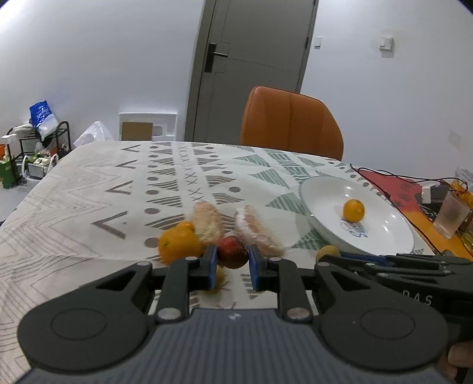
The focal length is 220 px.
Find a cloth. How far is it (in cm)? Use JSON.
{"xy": [89, 192], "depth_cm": 26.9}
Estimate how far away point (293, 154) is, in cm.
56.4
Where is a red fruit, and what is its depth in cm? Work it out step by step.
Position in the image: (233, 251)
Edges: (232, 235), (232, 269)
Span in pixels = 269 - 235 = 34 px
True span ≈ 2.2 cm
Distance = focal length * true span / span in pixels = 220 * 2.2 / 34 = 14.2 cm
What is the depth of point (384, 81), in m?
0.82
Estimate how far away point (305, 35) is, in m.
1.36
